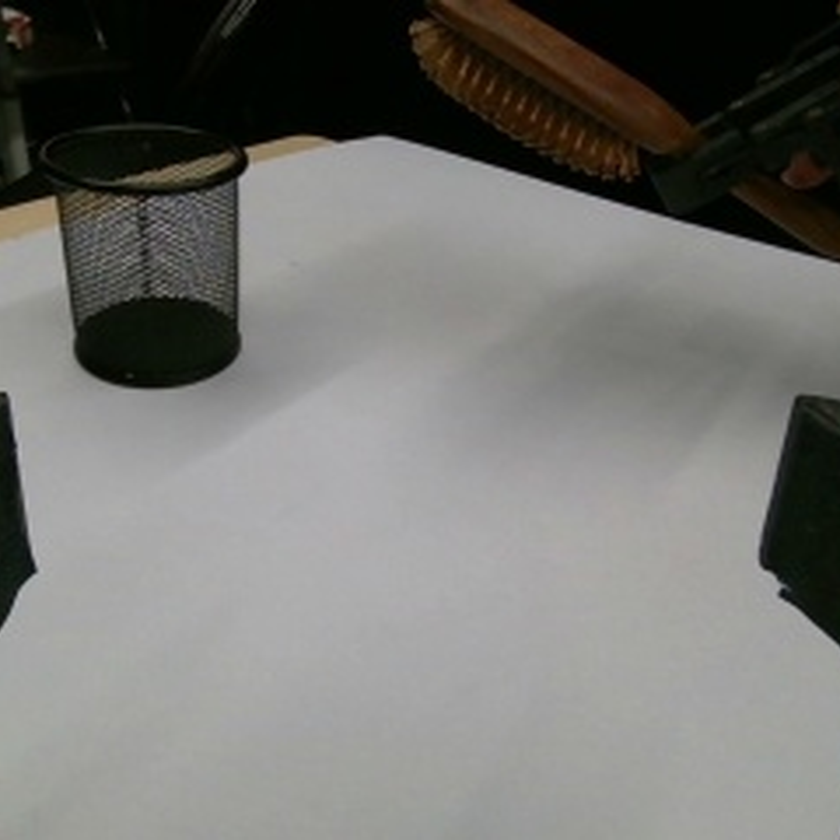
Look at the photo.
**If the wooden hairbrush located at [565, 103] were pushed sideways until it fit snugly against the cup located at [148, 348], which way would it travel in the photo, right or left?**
Left.

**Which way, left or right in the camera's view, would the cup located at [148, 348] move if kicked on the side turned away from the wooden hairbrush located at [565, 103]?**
Right.

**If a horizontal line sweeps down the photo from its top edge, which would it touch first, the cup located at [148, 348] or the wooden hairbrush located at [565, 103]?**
The wooden hairbrush.

